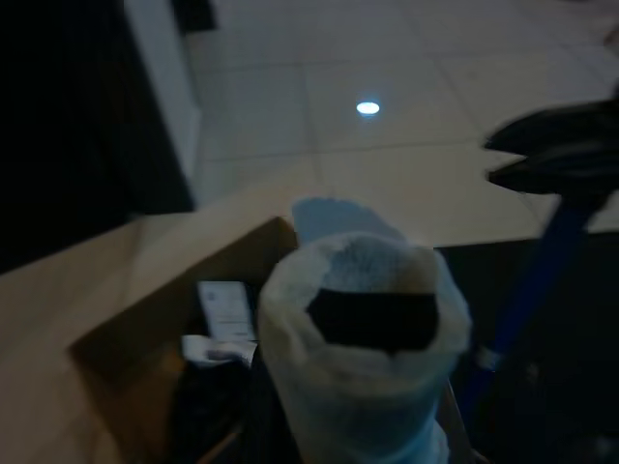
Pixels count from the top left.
depth to pixel (116, 271):
85.7 cm
camera proximity pixel (224, 332) vs pixel (105, 291):
Pixel (224, 332)
pixel (354, 357) observed depth:
8.8 cm
farther target (pixel (173, 140), pixel (285, 307)):
Pixel (173, 140)
pixel (52, 283) observed depth:
84.2 cm
